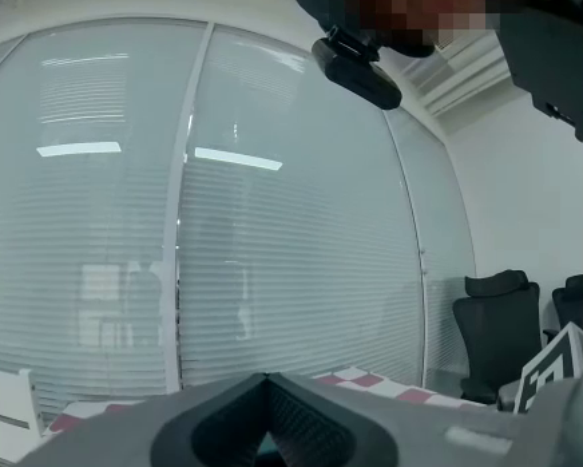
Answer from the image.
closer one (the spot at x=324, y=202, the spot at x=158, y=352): The spot at x=158, y=352
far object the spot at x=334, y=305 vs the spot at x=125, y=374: The spot at x=334, y=305
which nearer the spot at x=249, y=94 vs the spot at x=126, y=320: The spot at x=126, y=320
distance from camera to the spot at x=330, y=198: 0.732 metres
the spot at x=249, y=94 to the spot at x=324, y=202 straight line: 0.501 metres
